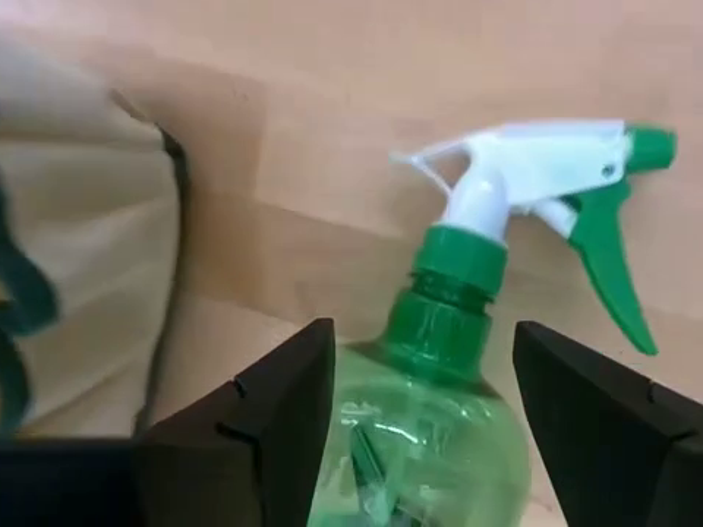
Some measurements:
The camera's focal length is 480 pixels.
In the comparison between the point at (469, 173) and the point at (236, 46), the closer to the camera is the point at (469, 173).
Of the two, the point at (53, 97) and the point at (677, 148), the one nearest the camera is the point at (53, 97).
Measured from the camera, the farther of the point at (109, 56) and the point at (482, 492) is the point at (109, 56).
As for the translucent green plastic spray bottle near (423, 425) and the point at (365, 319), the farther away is the point at (365, 319).
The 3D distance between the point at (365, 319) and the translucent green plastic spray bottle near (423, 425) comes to 7 centimetres.
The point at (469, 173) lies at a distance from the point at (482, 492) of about 10 centimetres.
